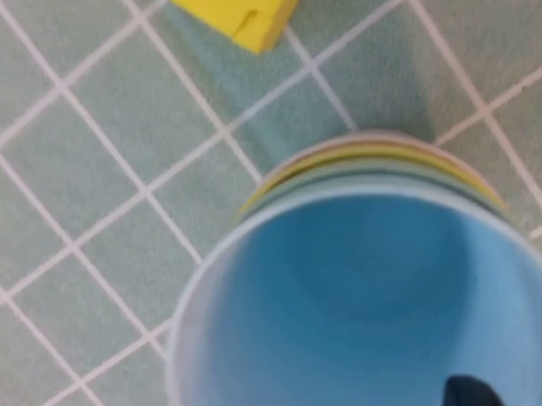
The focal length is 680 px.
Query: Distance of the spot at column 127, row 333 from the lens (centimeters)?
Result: Around 28.6 cm.
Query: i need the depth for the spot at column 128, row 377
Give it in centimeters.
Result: About 29.2 cm.
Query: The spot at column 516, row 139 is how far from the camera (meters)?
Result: Estimated at 0.242 m.
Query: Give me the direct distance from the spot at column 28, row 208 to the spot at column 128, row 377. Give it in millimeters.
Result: About 83 mm.
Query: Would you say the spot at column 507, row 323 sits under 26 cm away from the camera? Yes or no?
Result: Yes
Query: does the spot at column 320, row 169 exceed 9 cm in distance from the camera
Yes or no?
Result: Yes
